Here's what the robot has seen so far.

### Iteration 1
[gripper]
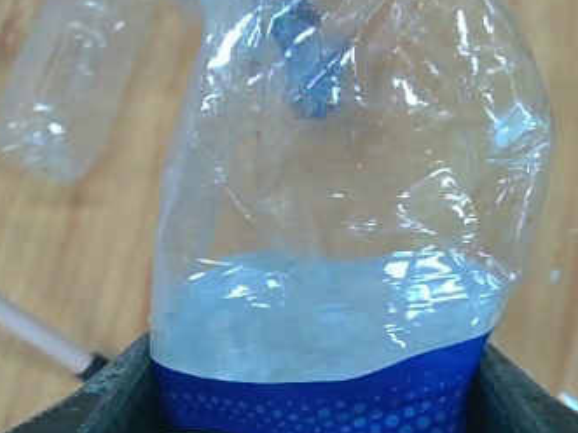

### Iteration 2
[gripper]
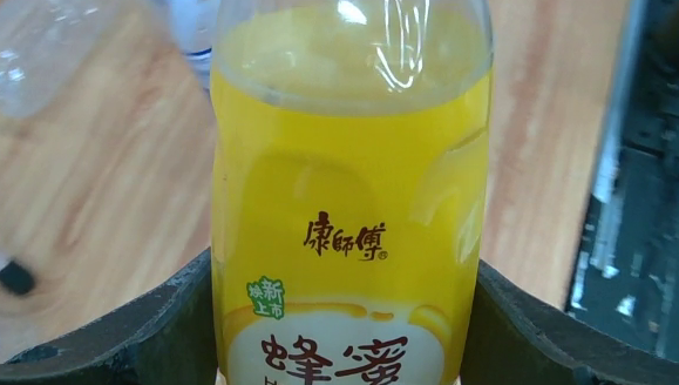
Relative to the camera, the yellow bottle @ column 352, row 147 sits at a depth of 3.2 inches.
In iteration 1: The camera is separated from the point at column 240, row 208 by 4.4 inches.
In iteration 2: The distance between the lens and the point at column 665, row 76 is 16.3 inches.
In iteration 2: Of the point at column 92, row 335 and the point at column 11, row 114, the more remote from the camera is the point at column 11, row 114.
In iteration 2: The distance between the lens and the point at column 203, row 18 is 10.2 inches.
